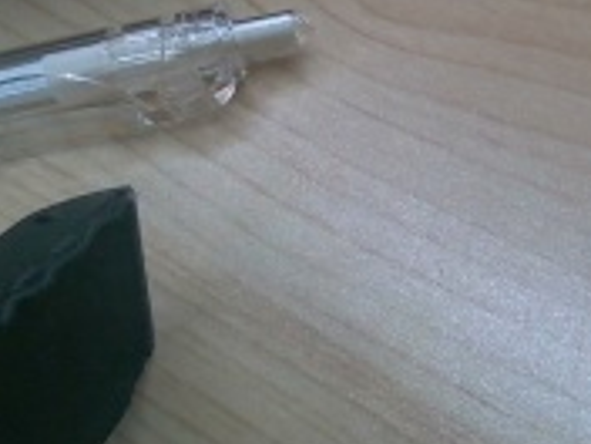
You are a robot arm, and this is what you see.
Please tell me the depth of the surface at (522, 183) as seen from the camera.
10.2 centimeters
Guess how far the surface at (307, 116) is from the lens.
11.3 centimeters
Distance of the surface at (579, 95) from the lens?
10.6 centimeters
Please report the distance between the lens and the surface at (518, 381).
9.2 centimeters
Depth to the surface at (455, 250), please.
10.0 centimeters
